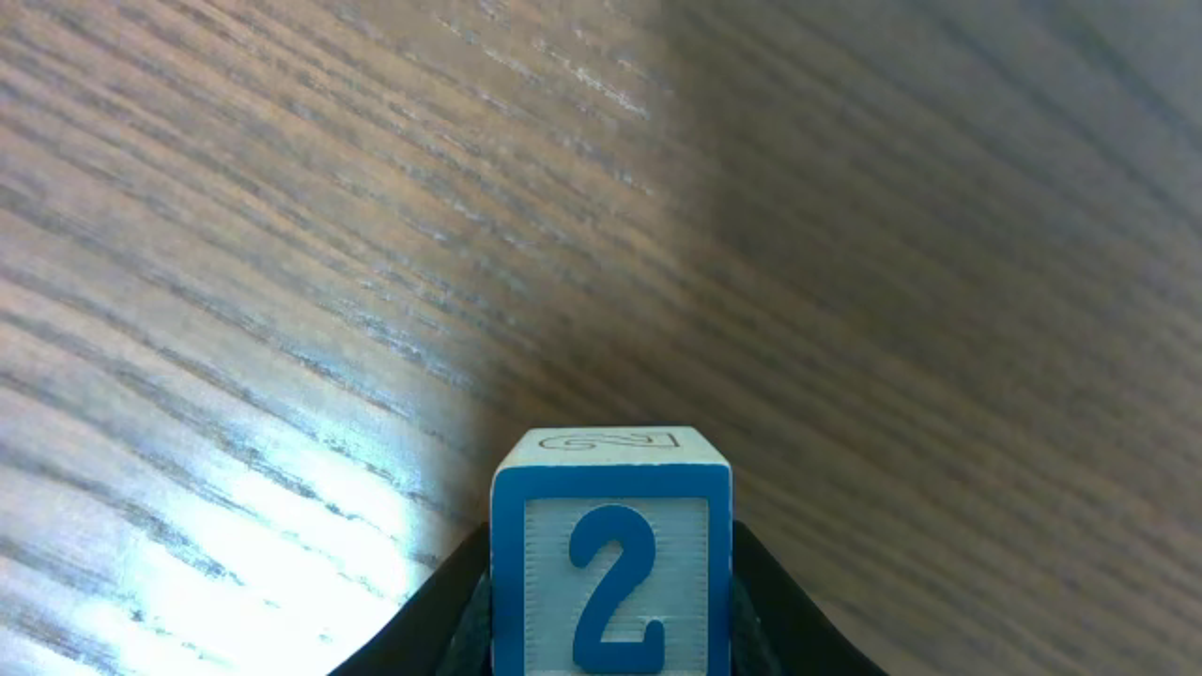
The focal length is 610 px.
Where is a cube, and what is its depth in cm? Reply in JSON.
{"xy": [611, 494], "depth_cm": 7.6}
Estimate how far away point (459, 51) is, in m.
0.105
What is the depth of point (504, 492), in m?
0.077
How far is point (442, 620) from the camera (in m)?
0.064
